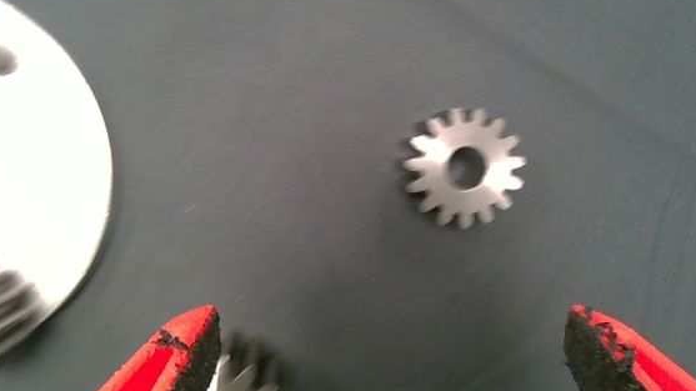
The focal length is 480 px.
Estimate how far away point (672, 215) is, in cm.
21.8
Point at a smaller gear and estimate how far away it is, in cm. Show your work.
Position in the image: (462, 133)
Edges: (419, 205), (501, 136)
Size in the image = √((501 − 419)² + (205 − 136)²) = 107 px
Actual size ≈ 4.4 cm
Depth = focal length × actual size ÷ size in the image = 480 × 4.4 ÷ 107 = 19.7 cm
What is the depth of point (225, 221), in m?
0.191
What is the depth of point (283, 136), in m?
0.193
